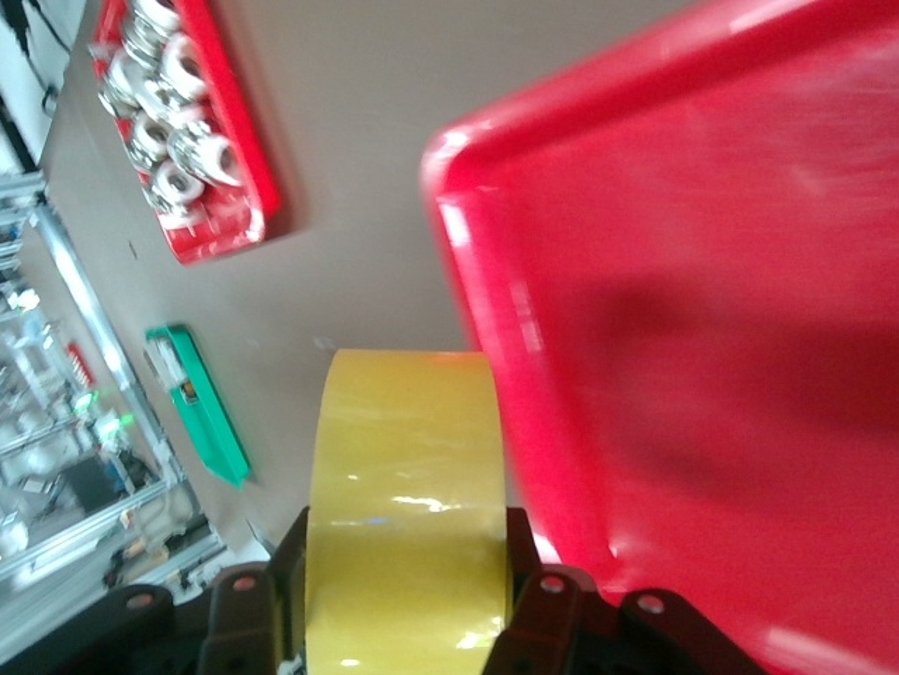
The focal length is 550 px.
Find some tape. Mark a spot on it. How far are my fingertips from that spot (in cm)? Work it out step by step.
Where the fingertips would meet: pixel (417, 537), depth ≈ 16.4 cm
Tape: pixel (408, 575), depth ≈ 12.2 cm
Ahead = object depth - fingertip depth = 12.2 - 16.4 = -4.2 cm
Right of the fingertips ≈ 0.1 cm
Down from the fingertips ≈ -0.7 cm
Distance = √(ahead² + right² + down²) = √((-4.2)² + 0.1² + (-0.7)²) = 4.3 cm
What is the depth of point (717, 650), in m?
0.094
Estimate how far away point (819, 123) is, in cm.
18.3
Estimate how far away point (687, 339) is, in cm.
25.2
